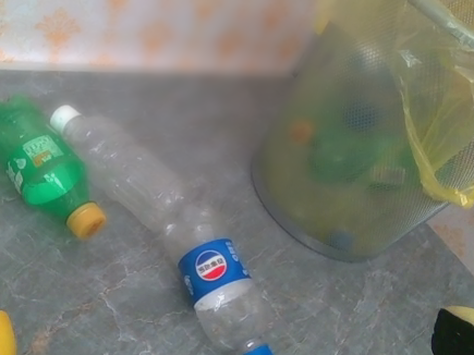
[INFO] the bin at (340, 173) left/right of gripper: right
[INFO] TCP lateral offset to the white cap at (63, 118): left by 6 in
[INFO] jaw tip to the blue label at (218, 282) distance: 11 in
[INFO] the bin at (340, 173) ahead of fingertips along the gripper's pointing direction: 13 in
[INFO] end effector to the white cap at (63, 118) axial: 14 in
